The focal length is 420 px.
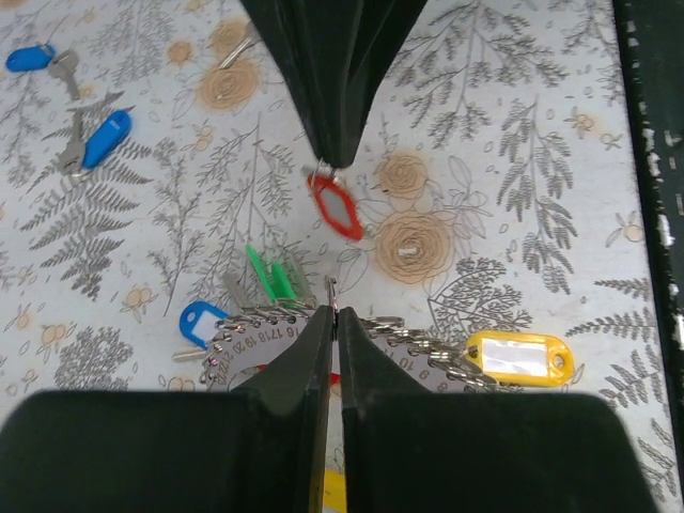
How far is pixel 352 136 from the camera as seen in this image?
0.135m

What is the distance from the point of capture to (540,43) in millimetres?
234

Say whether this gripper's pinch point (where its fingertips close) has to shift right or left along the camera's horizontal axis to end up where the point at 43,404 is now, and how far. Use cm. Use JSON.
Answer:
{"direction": "left", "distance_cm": 2.1}

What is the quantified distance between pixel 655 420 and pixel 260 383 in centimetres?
17.3

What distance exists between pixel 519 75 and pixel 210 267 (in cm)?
20.6

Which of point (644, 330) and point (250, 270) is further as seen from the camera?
point (250, 270)

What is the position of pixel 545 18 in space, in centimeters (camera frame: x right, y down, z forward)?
(11.6, -14.1, 23.8)

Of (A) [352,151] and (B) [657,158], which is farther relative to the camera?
(B) [657,158]

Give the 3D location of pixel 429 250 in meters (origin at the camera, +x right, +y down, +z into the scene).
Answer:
(0.043, -0.006, 0.212)

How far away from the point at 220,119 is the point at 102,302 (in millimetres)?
136

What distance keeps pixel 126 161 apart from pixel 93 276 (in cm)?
8.0

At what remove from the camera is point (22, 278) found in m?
0.266

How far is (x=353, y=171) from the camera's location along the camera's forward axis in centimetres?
23.6

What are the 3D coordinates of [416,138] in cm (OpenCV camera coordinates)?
(4.0, -6.9, 23.3)

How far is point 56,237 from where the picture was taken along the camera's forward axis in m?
0.270

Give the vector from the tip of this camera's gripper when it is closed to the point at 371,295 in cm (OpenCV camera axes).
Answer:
(1.7, -0.2, 6.2)

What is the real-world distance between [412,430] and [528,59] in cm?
25.7

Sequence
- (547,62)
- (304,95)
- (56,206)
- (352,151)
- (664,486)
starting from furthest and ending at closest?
(56,206) → (547,62) → (664,486) → (352,151) → (304,95)

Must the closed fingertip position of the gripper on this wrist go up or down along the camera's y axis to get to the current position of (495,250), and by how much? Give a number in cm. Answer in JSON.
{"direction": "up", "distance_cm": 2.4}

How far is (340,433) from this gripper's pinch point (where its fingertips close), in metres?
0.077

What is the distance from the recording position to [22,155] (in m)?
0.302

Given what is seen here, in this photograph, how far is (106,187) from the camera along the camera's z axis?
0.274m

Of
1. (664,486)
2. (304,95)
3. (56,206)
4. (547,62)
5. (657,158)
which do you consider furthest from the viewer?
(56,206)

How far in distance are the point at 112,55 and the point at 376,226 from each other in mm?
256

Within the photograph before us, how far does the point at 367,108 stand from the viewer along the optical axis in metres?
0.140

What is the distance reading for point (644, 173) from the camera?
0.653ft

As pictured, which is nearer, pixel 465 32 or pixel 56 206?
pixel 465 32
